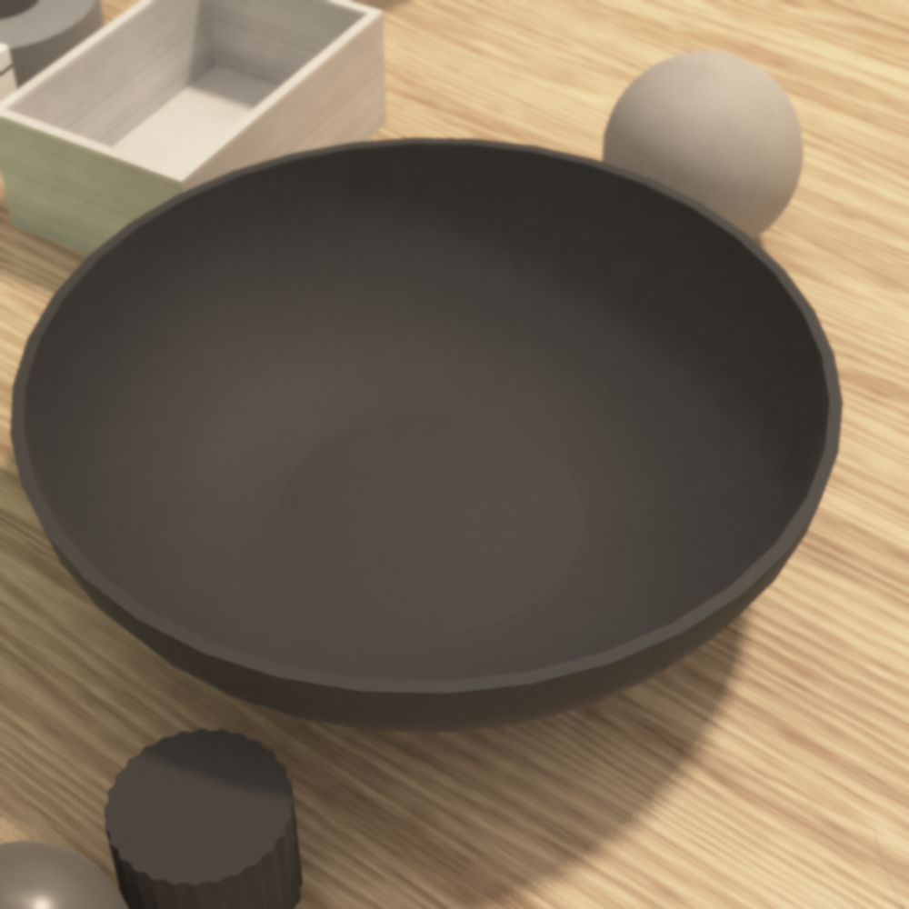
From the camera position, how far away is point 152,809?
14.03 inches

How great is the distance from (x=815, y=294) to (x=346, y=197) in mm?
137

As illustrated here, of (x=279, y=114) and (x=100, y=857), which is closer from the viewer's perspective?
(x=100, y=857)

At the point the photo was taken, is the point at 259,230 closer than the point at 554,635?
No

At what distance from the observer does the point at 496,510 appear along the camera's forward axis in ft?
1.48

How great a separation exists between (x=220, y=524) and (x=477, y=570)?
0.210 feet

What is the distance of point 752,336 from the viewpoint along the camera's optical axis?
451mm

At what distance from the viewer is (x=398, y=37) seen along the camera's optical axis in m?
0.62

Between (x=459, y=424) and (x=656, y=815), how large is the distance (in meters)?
0.13

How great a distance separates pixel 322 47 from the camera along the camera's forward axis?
57.1cm

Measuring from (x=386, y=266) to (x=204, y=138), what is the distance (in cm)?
10.9

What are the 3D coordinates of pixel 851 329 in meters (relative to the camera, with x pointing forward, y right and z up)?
(0.506, 0.110, 0.035)

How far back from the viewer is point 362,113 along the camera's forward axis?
0.56m

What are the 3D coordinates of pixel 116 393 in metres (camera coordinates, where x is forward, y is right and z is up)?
(0.450, -0.083, 0.015)

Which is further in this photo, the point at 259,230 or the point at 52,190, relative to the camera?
the point at 52,190

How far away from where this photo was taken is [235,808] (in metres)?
0.36

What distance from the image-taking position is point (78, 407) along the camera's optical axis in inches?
17.22
